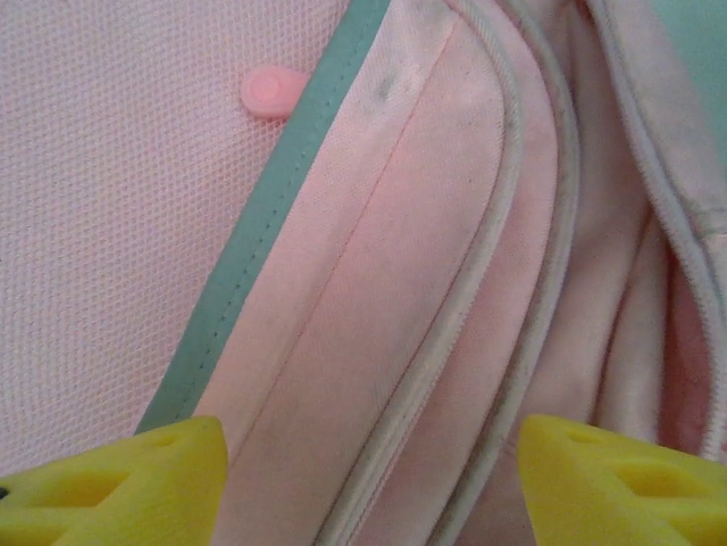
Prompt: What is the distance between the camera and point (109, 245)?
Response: 115mm

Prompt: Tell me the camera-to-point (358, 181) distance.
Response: 113mm

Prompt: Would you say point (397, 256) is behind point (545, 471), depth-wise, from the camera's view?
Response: yep

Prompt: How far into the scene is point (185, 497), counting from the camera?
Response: 76mm

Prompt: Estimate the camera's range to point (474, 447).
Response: 119mm

